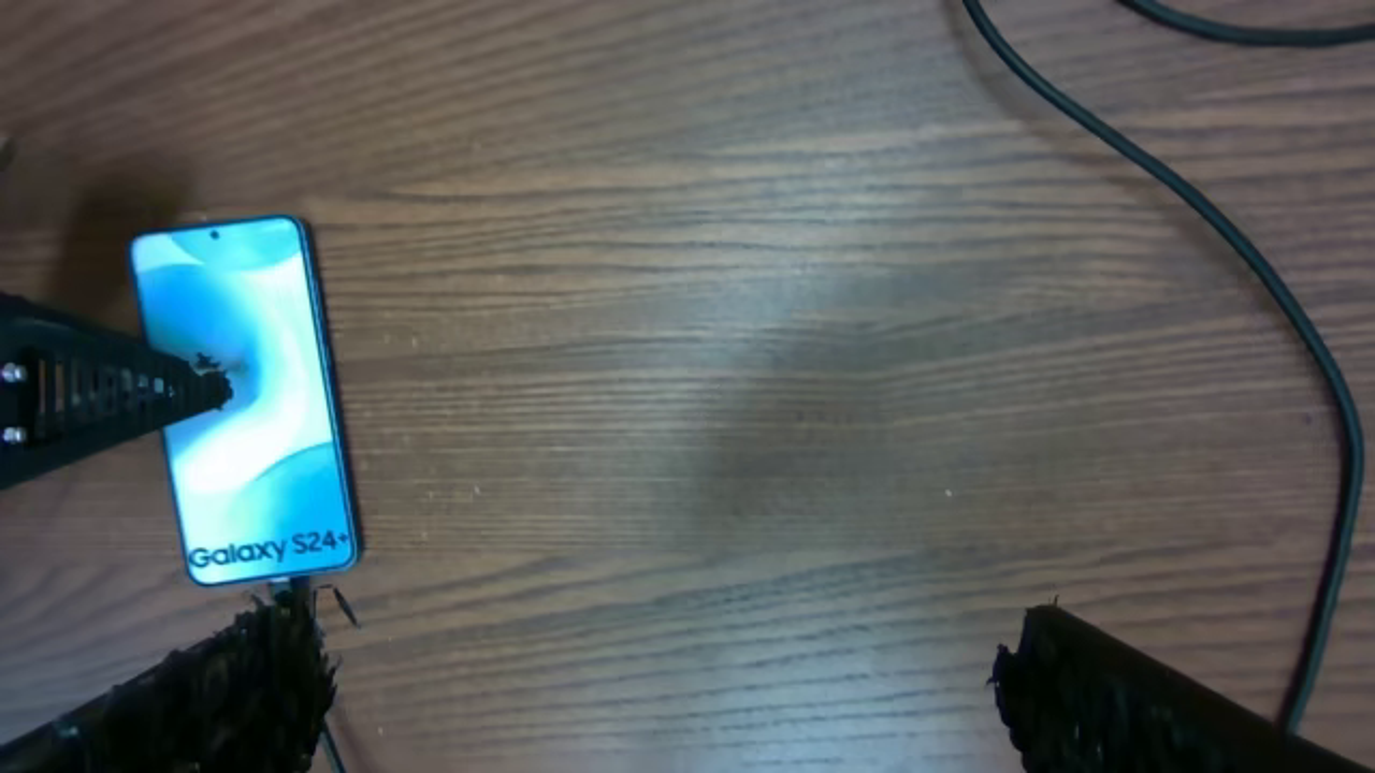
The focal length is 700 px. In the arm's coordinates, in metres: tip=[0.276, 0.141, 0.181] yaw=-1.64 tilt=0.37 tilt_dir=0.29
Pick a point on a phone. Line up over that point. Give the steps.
Phone: pixel (230, 308)
Where the gripper would land: (746, 429)
Gap right in the image ≈ -0.226 m
Gap up in the image ≈ 0.048 m
Image right, in the arm's axes = (cos(yaw), sin(yaw)) = (cos(-1.64), sin(-1.64)) = (-0.069, -0.998)
Image up, in the arm's axes = (-sin(yaw), cos(yaw)) = (0.998, -0.069)
Move = gap right * image right + gap up * image up = -0.226 * (-0.069, -0.998) + 0.048 * (0.998, -0.069) = (0.063, 0.222) m
Goal = tip + move = (0.276, 0.141) + (0.063, 0.222) = (0.339, 0.363) m
Length of the move = sqrt(0.063^2 + 0.222^2) = 0.231 m
Lined up before moving (within 0.02 m)? 0.231 >= 0.02, so no
